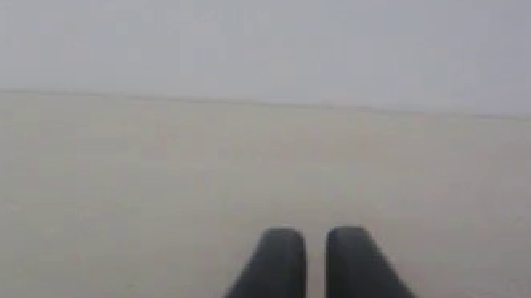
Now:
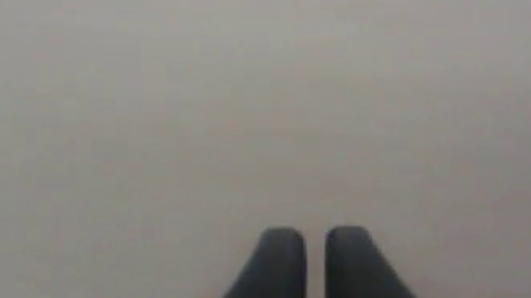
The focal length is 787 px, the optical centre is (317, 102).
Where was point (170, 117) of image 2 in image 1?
[178, 258]
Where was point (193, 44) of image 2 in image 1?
[201, 182]
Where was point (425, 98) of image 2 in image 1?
[429, 238]
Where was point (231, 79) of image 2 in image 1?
[238, 218]
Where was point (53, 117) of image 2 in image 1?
[63, 259]
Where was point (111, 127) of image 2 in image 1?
[120, 269]
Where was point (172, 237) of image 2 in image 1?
out of view
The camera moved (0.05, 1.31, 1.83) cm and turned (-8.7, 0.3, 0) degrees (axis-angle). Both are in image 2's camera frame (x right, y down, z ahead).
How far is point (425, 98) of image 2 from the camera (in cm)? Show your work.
In image 1: (429, 238)
Lens distortion: small
With the camera's turn undone = (429, 238) rotated by (8.7, -0.3, 0) degrees = (423, 117)
Parallax in y = 117 - 98 = 19 px
Pixels from centre = 117 - 102 = 15 px
Depth = (focal length × move down - pixels from centre × move ahead) / parallax = (787 × 1.31 - 15 × 1.83) / 19 = (1030.97 - 27.45) / 19 = 1003.52 / 19 = 52.8 cm
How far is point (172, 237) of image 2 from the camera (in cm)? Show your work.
In image 1: out of view, so can't triangulate
Depth ≈ 40.0 cm
